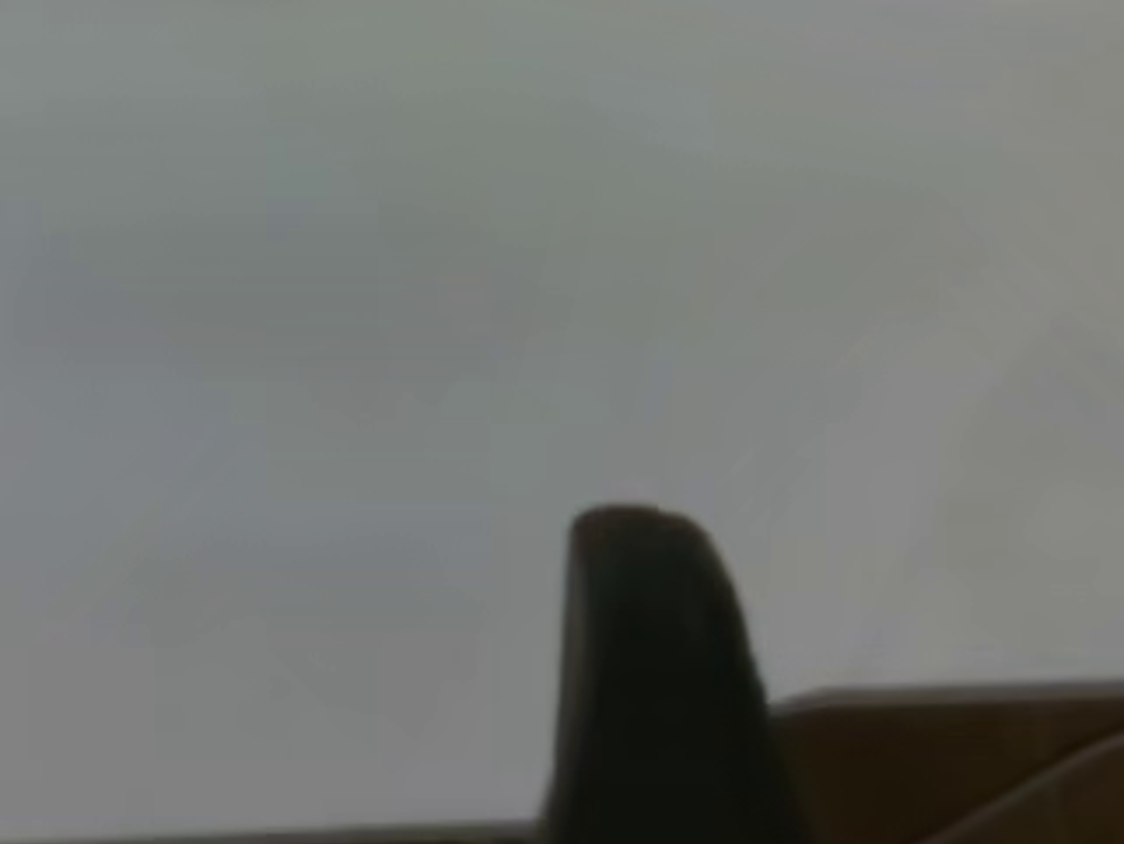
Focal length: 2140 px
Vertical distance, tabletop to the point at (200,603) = 0.0 cm
